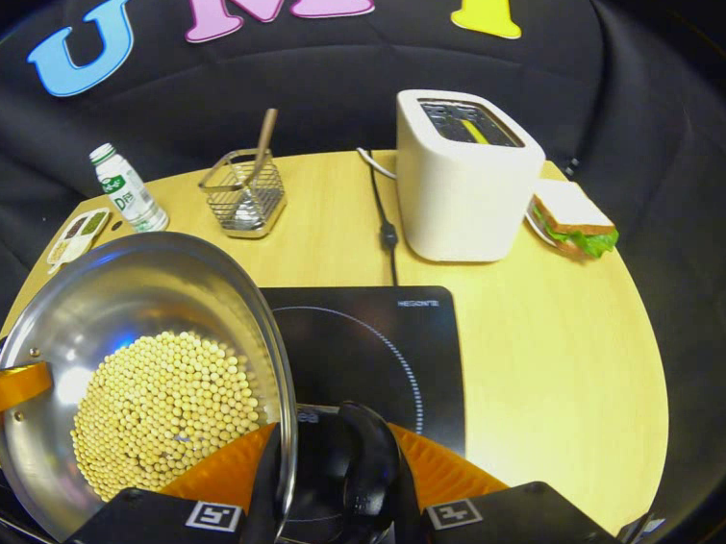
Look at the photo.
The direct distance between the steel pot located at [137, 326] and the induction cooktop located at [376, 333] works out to 19.8 centimeters.
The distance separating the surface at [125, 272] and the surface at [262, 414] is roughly 15.3 centimeters.
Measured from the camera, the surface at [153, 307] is 19.0 centimeters away.
